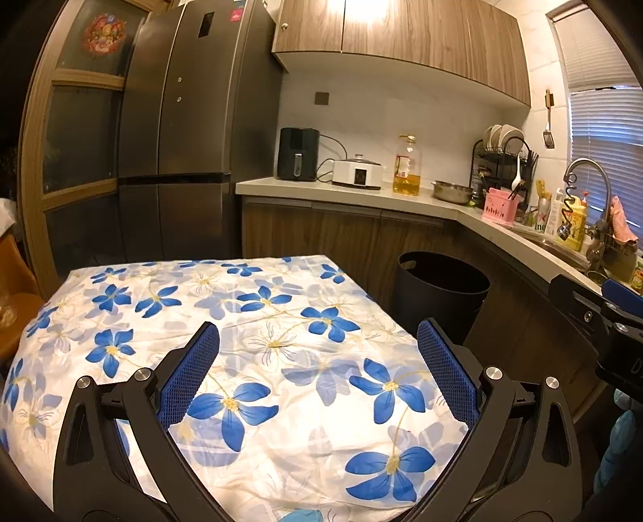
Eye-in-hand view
By what amount is the point at column 441, row 279 deeper than the point at column 343, row 298, in millimeters? No need to be exact. Digits only.
96
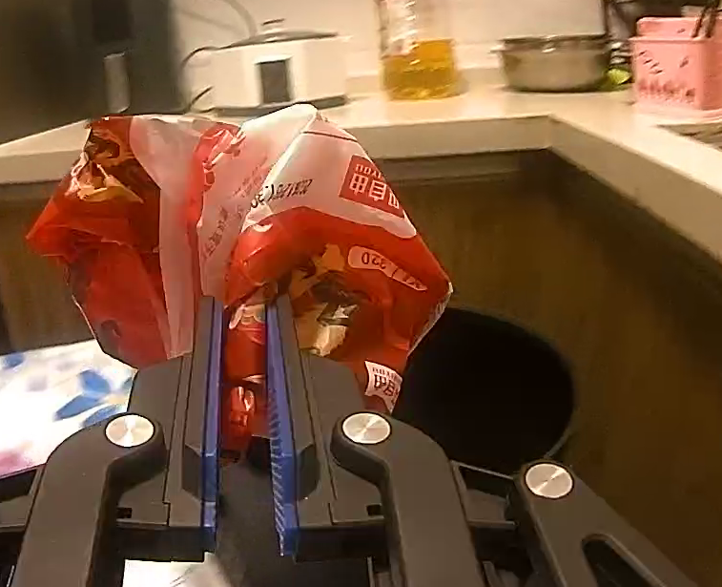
By what amount is the point at column 216, row 63 deeper than the point at column 623, row 505, in millimeters? No need to be exact. Digits only.
433
